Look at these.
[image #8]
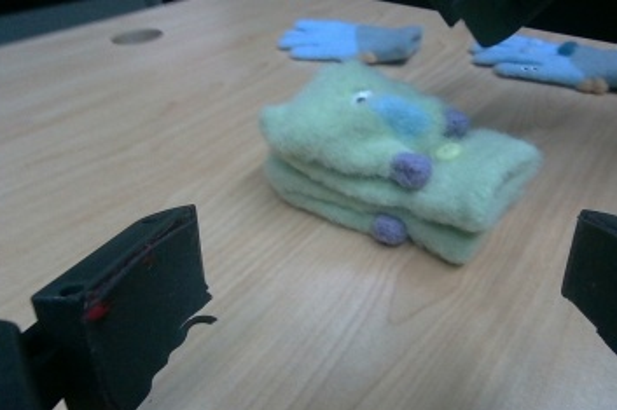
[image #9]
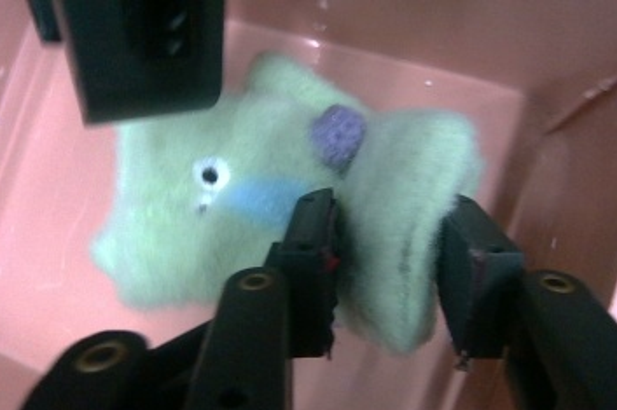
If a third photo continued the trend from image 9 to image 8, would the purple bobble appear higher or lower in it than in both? Lower.
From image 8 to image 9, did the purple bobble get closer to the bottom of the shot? No.
